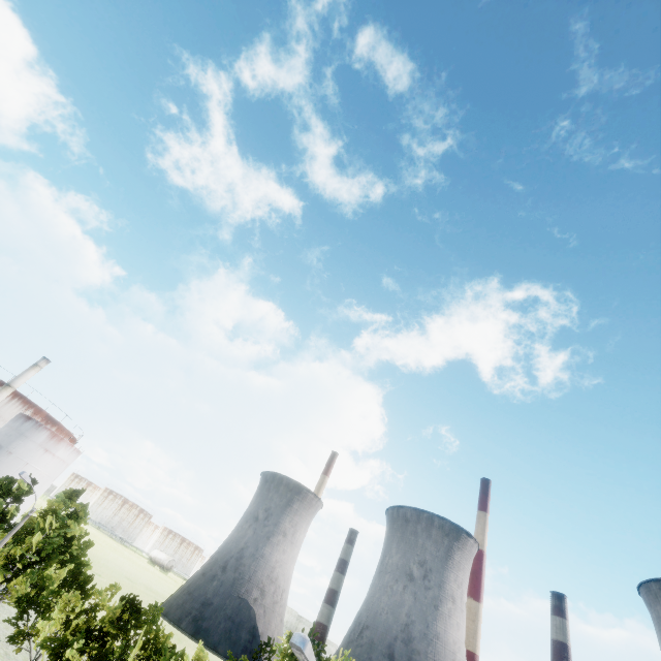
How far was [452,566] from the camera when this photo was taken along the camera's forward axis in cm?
7750

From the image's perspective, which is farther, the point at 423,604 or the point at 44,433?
the point at 423,604

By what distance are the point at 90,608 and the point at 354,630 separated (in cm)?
7399

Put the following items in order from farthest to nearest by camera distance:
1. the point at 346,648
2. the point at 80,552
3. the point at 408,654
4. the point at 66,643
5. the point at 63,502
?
the point at 346,648 → the point at 408,654 → the point at 80,552 → the point at 63,502 → the point at 66,643

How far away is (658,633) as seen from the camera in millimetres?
60938

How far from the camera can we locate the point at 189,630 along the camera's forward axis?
3113 inches

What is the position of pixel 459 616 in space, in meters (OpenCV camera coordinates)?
(28.30, 62.86, 72.75)

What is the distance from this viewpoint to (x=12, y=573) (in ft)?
81.3

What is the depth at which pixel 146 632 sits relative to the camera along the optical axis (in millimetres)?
21906

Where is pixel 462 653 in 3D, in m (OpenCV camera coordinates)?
(27.57, 67.57, 69.19)

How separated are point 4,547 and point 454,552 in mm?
85893

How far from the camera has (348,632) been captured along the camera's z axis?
245 ft

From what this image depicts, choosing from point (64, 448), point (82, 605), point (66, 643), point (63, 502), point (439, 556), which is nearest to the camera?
point (66, 643)

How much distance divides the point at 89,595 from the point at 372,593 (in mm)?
77063

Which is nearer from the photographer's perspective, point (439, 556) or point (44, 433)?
point (44, 433)

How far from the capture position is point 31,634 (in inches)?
777

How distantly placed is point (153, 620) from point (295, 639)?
68.9 feet

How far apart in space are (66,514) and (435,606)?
7712 cm

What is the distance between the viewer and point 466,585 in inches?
3095

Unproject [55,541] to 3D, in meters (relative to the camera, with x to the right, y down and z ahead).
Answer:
(-21.03, 16.14, 25.25)

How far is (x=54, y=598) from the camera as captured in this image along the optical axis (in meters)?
20.4

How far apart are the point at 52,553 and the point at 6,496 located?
45.3 feet
